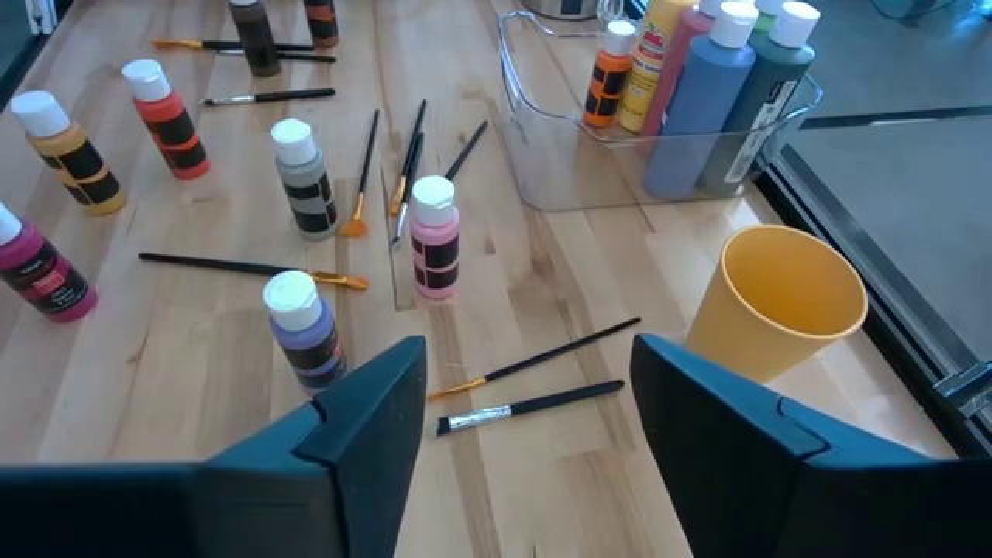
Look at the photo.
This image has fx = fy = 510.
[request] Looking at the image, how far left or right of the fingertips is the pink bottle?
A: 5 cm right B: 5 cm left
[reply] B: 5 cm left
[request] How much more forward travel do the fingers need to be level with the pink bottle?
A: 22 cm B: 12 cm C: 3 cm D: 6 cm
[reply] A: 22 cm
